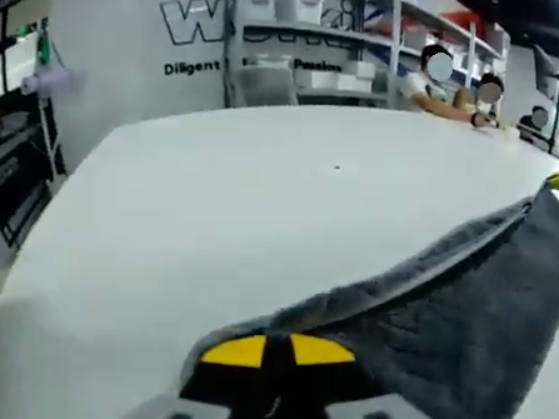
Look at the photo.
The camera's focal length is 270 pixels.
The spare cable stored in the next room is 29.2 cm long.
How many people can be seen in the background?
There are three people in the background.

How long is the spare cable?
The spare cable is 29.2 cm long.

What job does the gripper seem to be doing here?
Handling or folding a cloth

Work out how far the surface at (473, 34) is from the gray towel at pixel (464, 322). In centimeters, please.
roughly 402 cm

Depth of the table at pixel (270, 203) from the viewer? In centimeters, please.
roughly 32 cm

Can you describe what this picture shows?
A gripper with yellow-and-black tips is at a dark gray cloth on a large white table, with shelves and a few people in the background.

